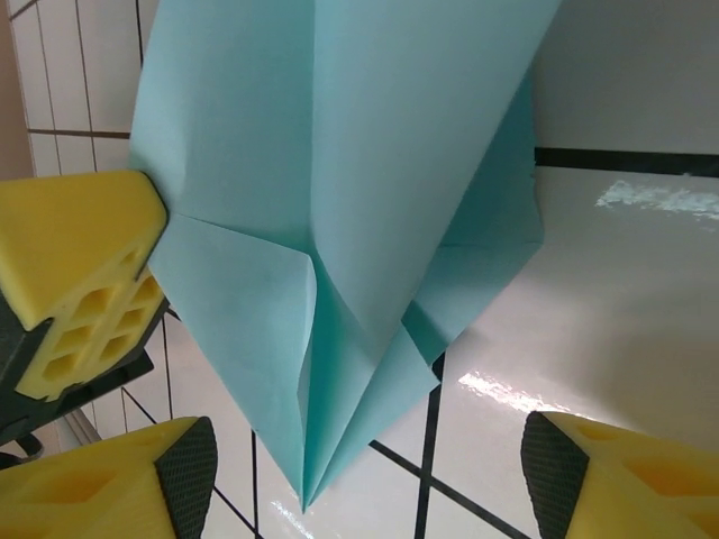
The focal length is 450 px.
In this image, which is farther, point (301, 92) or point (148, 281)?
point (148, 281)

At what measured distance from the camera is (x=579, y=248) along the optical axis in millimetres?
97

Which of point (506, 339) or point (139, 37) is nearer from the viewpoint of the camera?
point (506, 339)

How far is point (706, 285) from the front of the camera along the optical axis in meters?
0.082

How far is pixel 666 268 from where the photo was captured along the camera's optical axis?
8.6 centimetres

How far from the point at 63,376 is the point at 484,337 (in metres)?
0.113

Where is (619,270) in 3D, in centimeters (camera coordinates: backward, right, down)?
(-9.2, 5.4, -0.1)

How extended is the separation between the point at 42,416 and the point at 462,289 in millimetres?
122

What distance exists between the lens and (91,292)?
110 mm

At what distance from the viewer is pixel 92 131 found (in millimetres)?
310

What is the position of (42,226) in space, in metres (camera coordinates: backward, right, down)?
(-0.098, -0.071, -0.011)

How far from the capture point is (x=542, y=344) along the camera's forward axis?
4.20 inches

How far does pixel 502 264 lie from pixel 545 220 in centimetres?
1.5

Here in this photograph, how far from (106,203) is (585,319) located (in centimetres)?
11.4

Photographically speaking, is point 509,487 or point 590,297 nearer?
point 590,297

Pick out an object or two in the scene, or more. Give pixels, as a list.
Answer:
- paper plane (338, 168)

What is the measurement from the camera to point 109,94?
276mm

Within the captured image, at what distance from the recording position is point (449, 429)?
13.1cm
